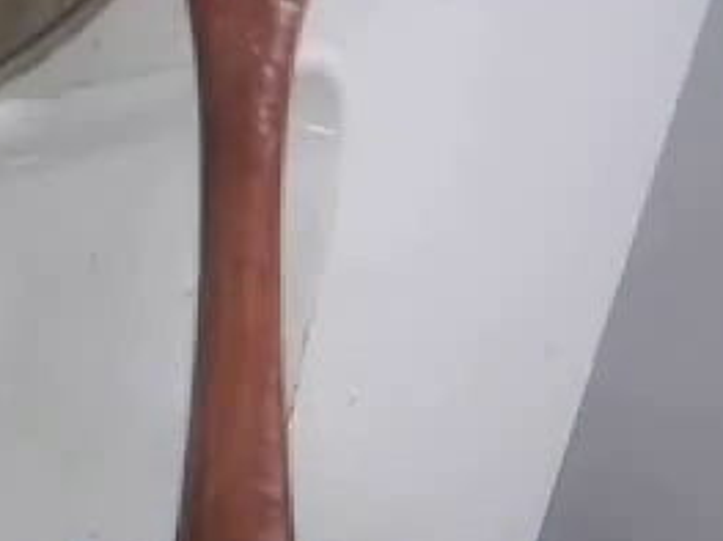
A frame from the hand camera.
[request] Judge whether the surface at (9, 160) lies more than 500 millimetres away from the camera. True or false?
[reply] false
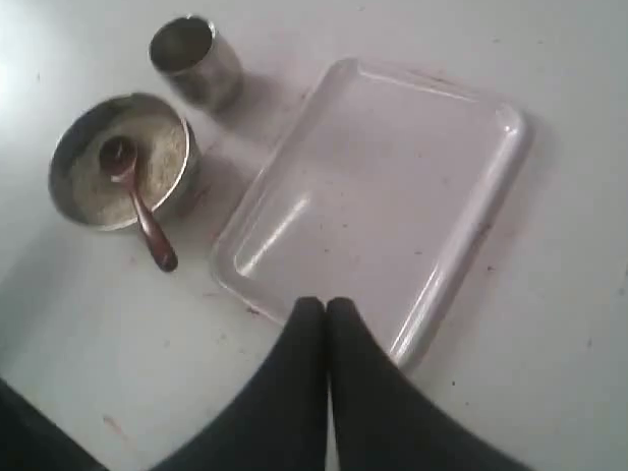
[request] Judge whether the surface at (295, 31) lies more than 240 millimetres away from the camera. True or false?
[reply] true
